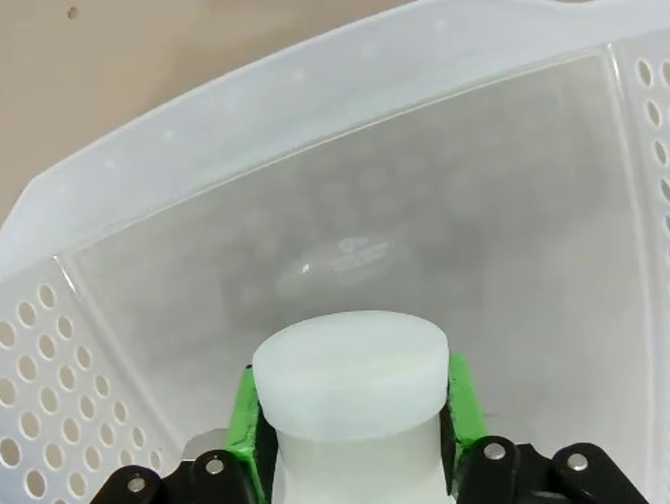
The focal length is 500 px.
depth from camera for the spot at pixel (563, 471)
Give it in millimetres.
89 mm
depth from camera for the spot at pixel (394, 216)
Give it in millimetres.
146 mm
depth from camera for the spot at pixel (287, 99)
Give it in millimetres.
66 mm
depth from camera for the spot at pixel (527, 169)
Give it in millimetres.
140 mm
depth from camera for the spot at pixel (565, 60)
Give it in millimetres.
127 mm
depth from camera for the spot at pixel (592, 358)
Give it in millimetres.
162 mm
